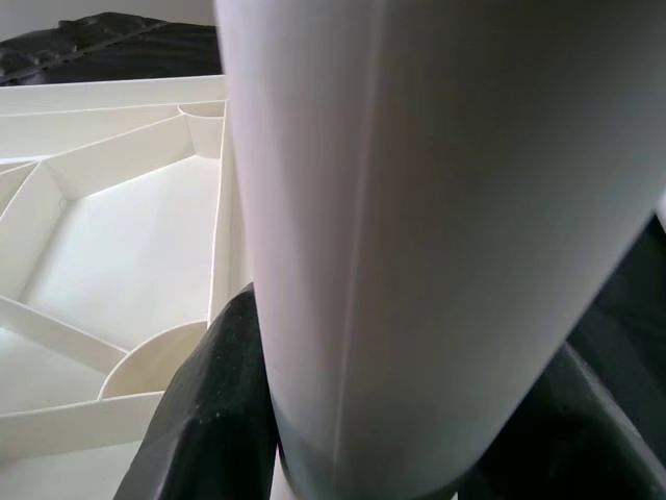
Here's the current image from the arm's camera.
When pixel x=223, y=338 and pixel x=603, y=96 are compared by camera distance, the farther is pixel x=223, y=338.
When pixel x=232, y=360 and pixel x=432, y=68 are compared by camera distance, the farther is pixel x=232, y=360.
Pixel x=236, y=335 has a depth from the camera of 2.6 inches.
